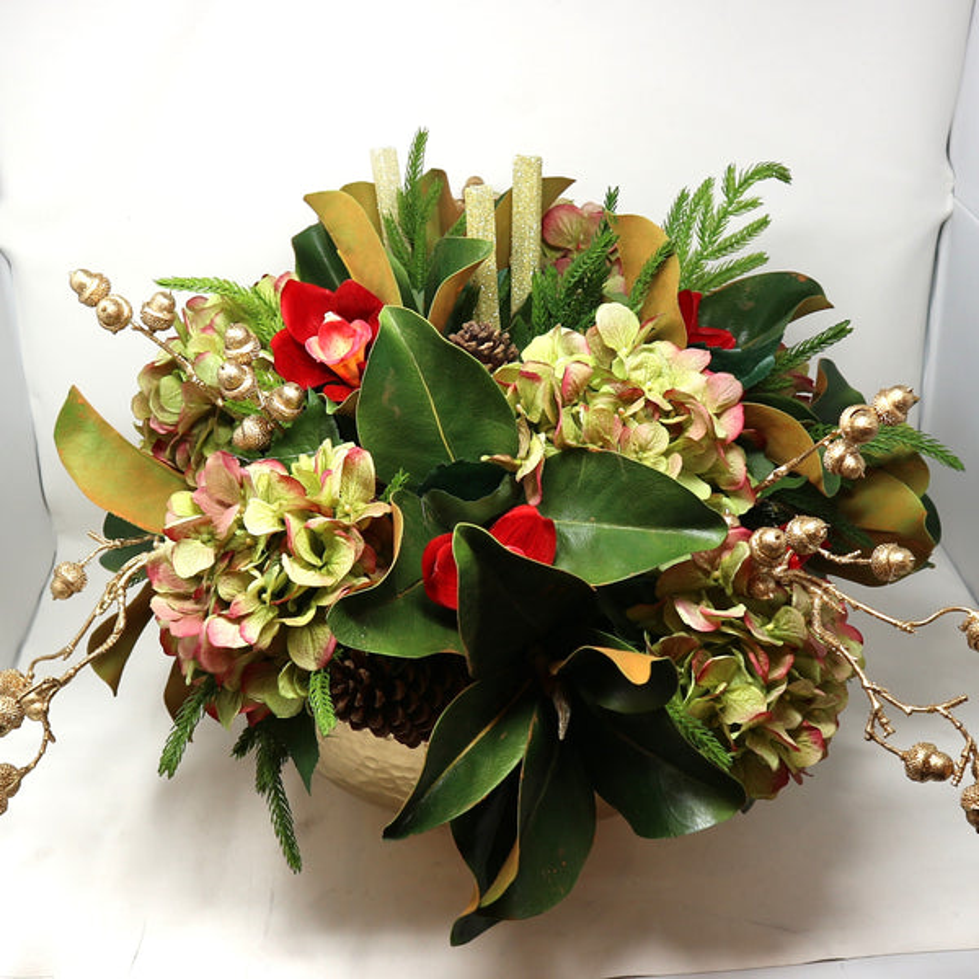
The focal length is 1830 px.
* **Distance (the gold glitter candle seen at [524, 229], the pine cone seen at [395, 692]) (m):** 0.35
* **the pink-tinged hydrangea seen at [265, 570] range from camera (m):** 1.07
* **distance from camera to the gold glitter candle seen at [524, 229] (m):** 1.27
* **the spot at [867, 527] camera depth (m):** 1.23
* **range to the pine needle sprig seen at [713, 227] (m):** 1.25
